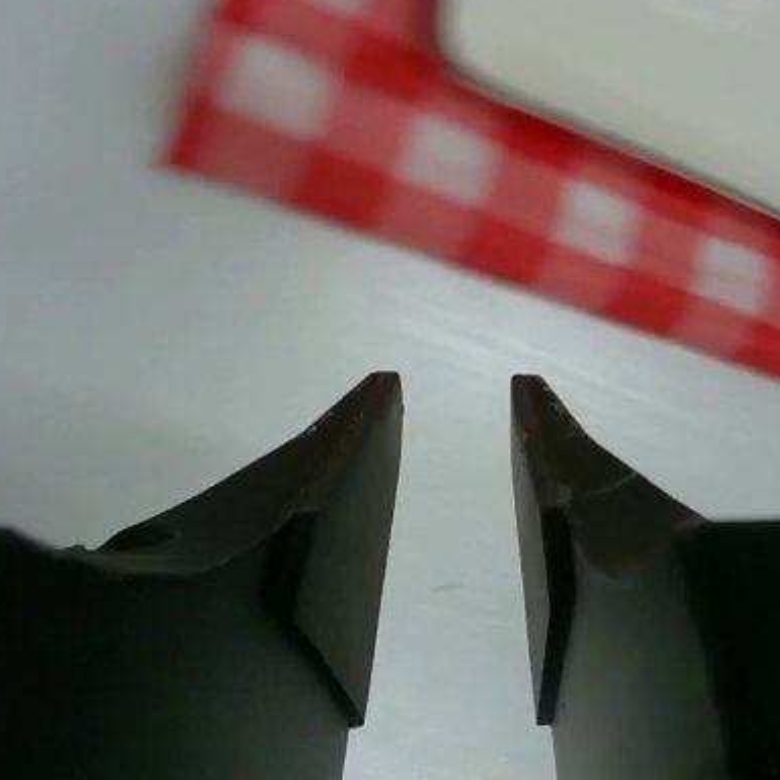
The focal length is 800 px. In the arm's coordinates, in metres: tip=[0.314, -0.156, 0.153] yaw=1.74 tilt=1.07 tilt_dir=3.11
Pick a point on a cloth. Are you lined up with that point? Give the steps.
Cloth: at (331, 112)
Spot straight below the gripper: (340, 407)
Gap right in the image ≈ -0.009 m
Gap up in the image ≈ 0.101 m
Image right, in the arm's axes = (cos(yaw), sin(yaw)) = (cos(1.74), sin(1.74)) = (-0.168, 0.986)
Image up, in the arm's axes = (-sin(yaw), cos(yaw)) = (-0.986, -0.168)
Move = gap right · image right + gap up · image up = -0.009 · (-0.168, 0.986) + 0.101 · (-0.986, -0.168) = (-0.098, -0.026) m
Goal = tip + move = (0.314, -0.156) + (-0.098, -0.026) = (0.216, -0.182) m
Distance to move = √((-0.098)² + (-0.026)²) = 0.101 m
Lined up (within 0.02 m)? 0.101 ≥ 0.02, so no
